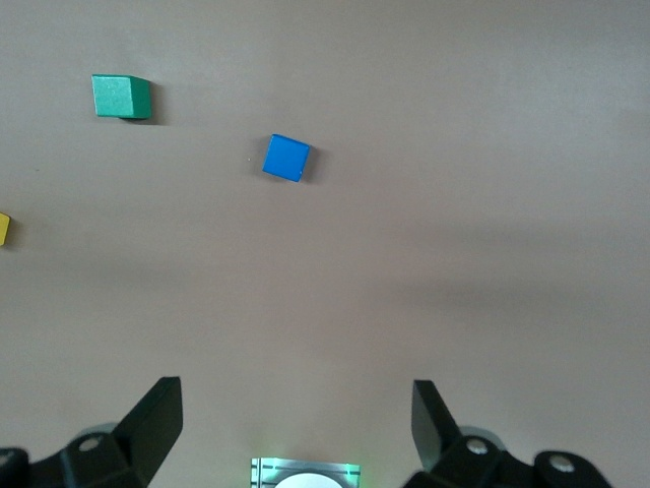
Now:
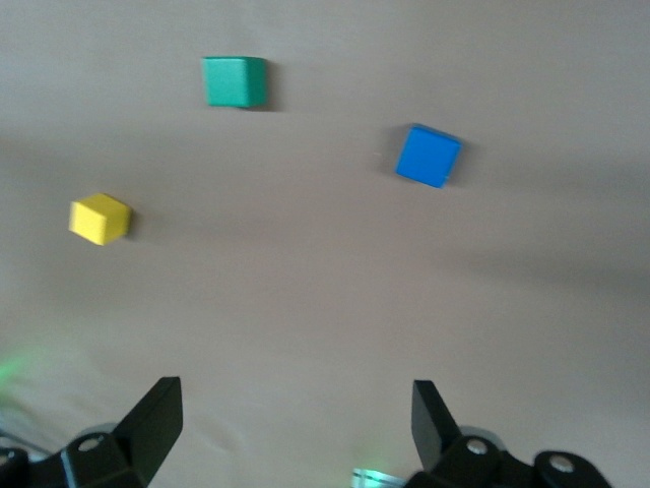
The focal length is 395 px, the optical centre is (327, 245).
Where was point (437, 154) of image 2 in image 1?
[292, 154]
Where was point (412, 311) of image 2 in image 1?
[288, 293]
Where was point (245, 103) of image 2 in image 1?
[131, 114]
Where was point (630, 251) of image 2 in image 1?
[439, 227]
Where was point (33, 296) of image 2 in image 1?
out of view
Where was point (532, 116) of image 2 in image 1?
[361, 128]
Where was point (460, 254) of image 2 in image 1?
[321, 239]
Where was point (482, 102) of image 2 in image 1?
[325, 118]
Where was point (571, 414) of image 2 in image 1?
[420, 367]
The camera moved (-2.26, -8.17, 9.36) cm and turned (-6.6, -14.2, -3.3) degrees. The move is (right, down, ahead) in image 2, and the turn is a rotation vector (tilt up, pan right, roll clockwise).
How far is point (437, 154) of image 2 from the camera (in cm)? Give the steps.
Same point in image 1: (292, 154)
Lens distortion: small
With the camera's turn undone = (292, 154) rotated by (6.6, 14.2, 3.3) degrees = (398, 104)
Disparity in y = 104 - 154 = -50 px
Pixels from centre = 104 - 245 = -141 px
Depth = (focal length · move down - pixels from centre · move ahead) / disparity = (395 · (-8.17) - (-141) · 9.36) / (-50) = (-3227.15 - (-1319.76)) / (-50) = -1907.39 / (-50) = 38.1 cm
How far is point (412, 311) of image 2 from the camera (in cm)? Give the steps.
Same point in image 1: (288, 293)
Lens distortion: small
With the camera's turn undone = (288, 293) rotated by (6.6, 14.2, 3.3) degrees = (385, 248)
Disparity in y = 248 - 311 = -63 px
Pixels from centre = 248 - 245 = 3 px
Depth = (focal length · move down - pixels from centre · move ahead) / disparity = (395 · (-8.17) - 3 · 9.36) / (-63) = (-3227.15 - 28.08) / (-63) = -3255.23 / (-63) = 51.7 cm
